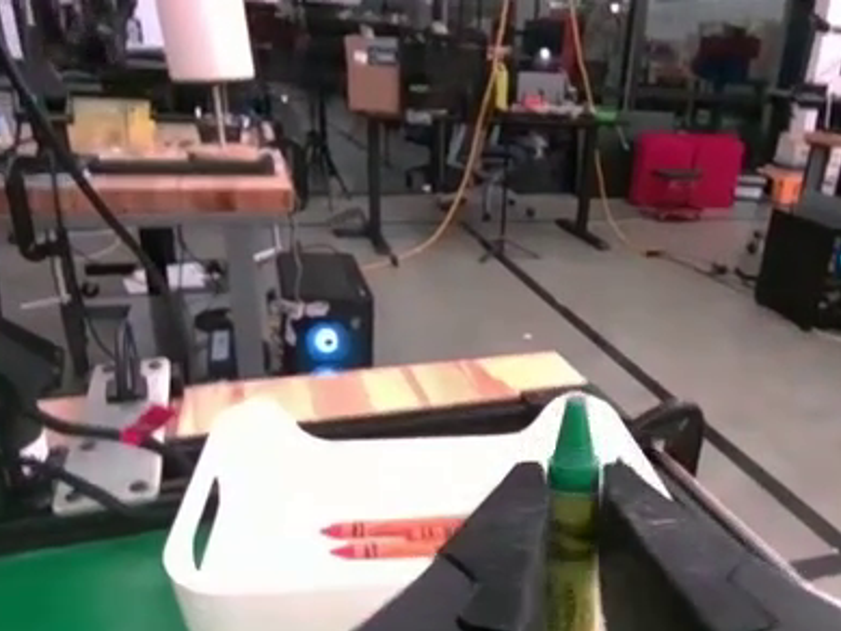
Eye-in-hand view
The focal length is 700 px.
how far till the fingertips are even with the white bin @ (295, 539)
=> 181 mm
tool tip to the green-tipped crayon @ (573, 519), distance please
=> 8 mm
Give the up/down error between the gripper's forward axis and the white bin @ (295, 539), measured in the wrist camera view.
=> down by 125 mm
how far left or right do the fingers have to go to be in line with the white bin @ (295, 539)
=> left by 113 mm
